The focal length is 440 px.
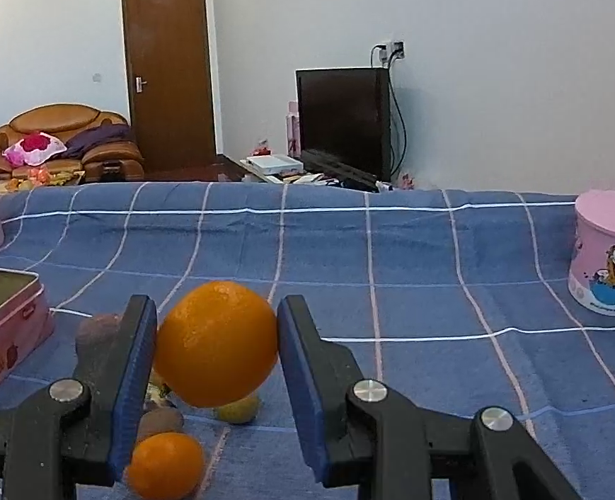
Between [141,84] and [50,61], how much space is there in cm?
96.7

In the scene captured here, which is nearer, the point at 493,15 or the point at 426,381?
the point at 426,381

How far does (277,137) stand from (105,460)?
10.027ft

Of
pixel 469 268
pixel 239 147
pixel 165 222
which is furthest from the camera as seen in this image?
pixel 239 147

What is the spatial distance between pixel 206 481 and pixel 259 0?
323.5 centimetres

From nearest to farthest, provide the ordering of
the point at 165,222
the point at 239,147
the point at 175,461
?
the point at 175,461 < the point at 165,222 < the point at 239,147

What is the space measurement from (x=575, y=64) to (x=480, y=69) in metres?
0.380

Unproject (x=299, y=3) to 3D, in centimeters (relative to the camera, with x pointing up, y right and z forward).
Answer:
(143.6, 0.9, 227.5)

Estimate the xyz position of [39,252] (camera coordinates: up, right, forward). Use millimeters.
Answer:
(-10, -312, 442)

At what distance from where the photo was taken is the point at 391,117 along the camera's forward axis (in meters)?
1.697

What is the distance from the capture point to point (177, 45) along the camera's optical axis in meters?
3.904

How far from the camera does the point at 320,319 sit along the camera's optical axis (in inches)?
13.48

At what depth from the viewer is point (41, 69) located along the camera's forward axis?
3345 mm

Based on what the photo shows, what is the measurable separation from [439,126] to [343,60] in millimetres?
752

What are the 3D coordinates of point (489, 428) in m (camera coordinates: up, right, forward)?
(-0.033, 0.035, 0.071)

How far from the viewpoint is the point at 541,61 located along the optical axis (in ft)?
3.380

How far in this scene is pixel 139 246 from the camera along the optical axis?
1.465 ft

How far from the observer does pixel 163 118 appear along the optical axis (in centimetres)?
408.4

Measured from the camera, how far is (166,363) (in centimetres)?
11.3

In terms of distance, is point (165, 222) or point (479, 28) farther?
point (479, 28)

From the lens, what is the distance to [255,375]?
0.385 ft

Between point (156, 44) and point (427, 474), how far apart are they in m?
4.525

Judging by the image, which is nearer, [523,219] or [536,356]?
[536,356]
